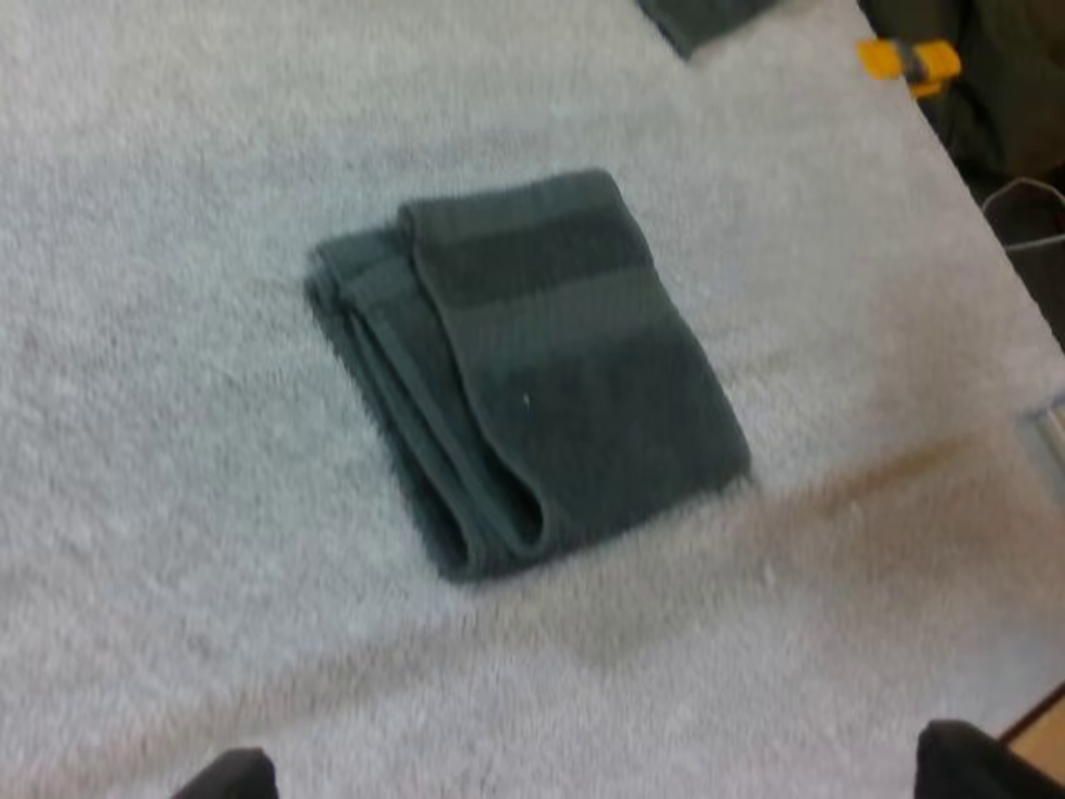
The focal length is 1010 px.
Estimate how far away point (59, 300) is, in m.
0.321
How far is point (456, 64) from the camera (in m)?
0.449
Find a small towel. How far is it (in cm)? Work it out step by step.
Pixel: (544, 395)
Edge pixels: (446, 199), (607, 536)
Size in pixels = sqrt((607 - 446)^2 + (536 - 199)^2) = 373 px
True size ≈ 14.7 cm
Depth = focal length * true size / size in pixels = 1010 * 14.7 / 373 = 39.8 cm
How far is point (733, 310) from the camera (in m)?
0.470
